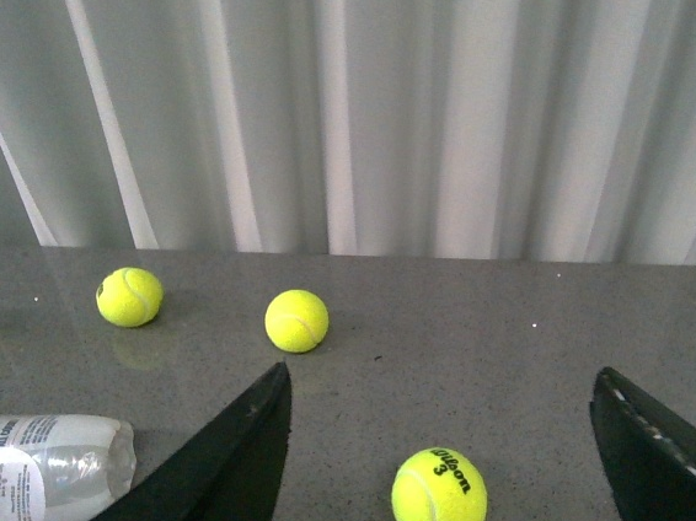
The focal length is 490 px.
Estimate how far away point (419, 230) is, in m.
0.75
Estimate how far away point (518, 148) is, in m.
0.67
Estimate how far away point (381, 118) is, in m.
0.63
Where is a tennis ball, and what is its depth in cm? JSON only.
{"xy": [438, 495], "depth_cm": 31.8}
